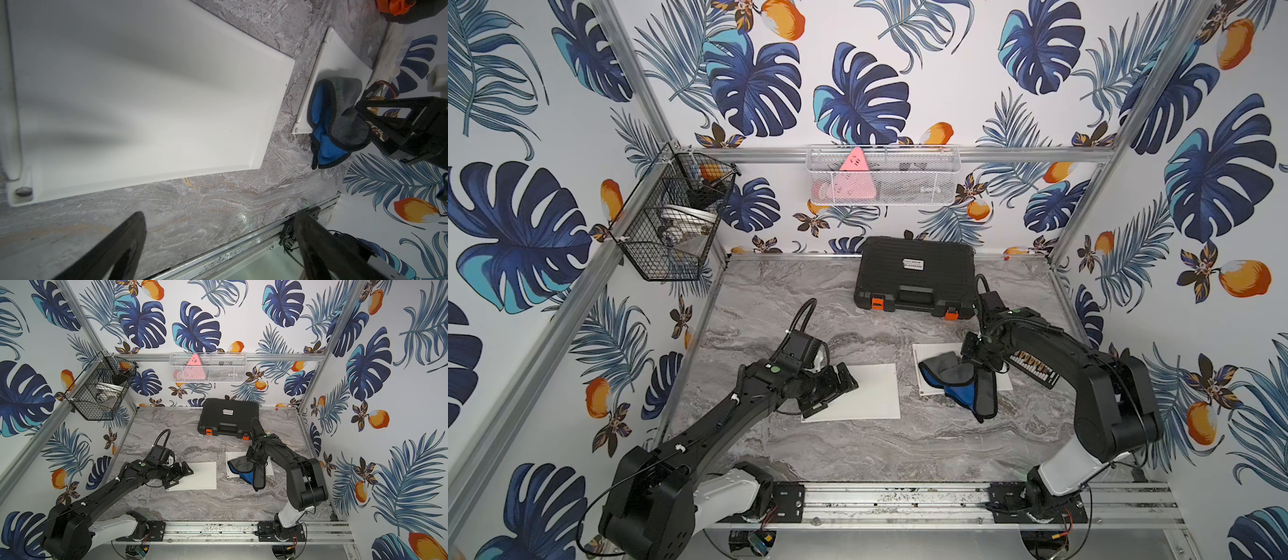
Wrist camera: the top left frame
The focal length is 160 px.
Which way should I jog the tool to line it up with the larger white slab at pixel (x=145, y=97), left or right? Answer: left
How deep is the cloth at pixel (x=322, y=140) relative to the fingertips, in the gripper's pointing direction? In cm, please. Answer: 20.7
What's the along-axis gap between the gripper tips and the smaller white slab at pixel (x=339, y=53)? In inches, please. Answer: 9.1
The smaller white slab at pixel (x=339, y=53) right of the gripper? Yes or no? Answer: yes
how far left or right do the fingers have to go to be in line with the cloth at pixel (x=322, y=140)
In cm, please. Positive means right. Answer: +19.6
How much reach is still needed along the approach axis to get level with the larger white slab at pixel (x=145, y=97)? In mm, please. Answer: 65
